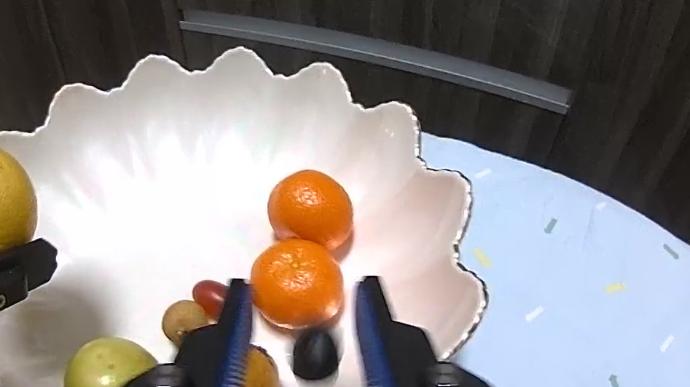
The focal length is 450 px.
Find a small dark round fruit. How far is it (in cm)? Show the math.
Pixel: (316, 354)
Edge pixels: (291, 354), (339, 354)
Size in pixels = 339 - 291 = 48 px
Real size ≈ 2.1 cm
Distance from the camera = focal length × real size / size in pixels = 450 × 2.1 / 48 = 19.7 cm
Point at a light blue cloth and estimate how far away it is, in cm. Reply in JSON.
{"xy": [588, 291], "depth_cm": 22.5}
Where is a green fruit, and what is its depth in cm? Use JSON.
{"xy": [107, 371], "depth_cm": 15.5}
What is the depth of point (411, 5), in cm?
50.7
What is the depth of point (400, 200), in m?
0.23
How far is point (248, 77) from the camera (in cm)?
29.2
